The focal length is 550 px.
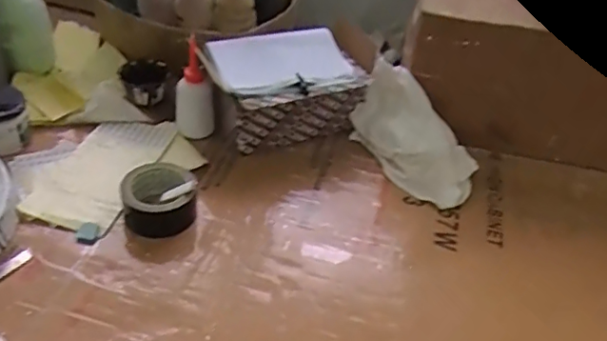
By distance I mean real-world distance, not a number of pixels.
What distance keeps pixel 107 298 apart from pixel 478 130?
0.60m

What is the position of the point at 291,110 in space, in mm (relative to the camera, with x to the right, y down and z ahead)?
(-17, -86, 805)

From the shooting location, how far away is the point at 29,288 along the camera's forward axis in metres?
0.62

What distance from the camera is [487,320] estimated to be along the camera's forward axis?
66.3 cm

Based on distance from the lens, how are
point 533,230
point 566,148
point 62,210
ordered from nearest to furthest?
point 62,210 < point 533,230 < point 566,148

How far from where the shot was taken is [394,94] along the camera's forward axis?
2.811ft

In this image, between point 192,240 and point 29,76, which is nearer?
point 192,240

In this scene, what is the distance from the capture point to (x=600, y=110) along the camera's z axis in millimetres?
846

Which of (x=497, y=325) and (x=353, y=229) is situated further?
(x=353, y=229)

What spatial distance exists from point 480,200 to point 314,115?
0.28 m

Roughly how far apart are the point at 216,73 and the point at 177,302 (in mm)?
323

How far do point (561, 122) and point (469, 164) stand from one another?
0.542 feet

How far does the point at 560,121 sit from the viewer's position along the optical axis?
860 mm

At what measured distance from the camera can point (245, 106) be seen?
2.471 feet

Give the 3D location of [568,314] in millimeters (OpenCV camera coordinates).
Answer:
(332, 180, 693)

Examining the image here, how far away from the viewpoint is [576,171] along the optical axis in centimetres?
93.9

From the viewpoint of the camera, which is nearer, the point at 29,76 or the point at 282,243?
the point at 282,243

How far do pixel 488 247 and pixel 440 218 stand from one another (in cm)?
7.4

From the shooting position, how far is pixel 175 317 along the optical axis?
0.62m

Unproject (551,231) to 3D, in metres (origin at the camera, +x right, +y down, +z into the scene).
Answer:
(0.357, 0.088, 0.797)

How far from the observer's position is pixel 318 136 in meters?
0.88

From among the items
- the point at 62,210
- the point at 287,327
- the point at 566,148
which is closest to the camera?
the point at 287,327

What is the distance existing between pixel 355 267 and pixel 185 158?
30.0cm
